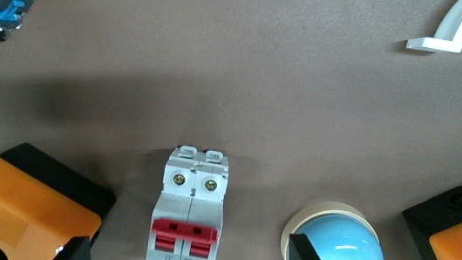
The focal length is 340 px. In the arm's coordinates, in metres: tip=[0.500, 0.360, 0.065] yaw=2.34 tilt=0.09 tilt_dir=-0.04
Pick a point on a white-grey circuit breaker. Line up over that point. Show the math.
White-grey circuit breaker: pixel (187, 222)
Spot straight below the gripper: (189, 241)
Gap right in the image: about -0.002 m
Gap up in the image: about 0.007 m
Image right, in the arm's axes = (cos(yaw), sin(yaw)) = (cos(2.34), sin(2.34)) = (-0.696, 0.718)
Image up, in the arm's axes = (-sin(yaw), cos(yaw)) = (-0.718, -0.696)
Move = gap right * image right + gap up * image up = -0.002 * (-0.696, 0.718) + 0.007 * (-0.718, -0.696) = (-0.004, -0.006) m
New position = tip + move = (0.500, 0.360) + (-0.004, -0.006) = (0.496, 0.354) m
Length of the move = sqrt((-0.004)^2 + (-0.006)^2) = 0.007 m
Lined up to begin with (within 0.02 m)? 0.007 < 0.02, so yes
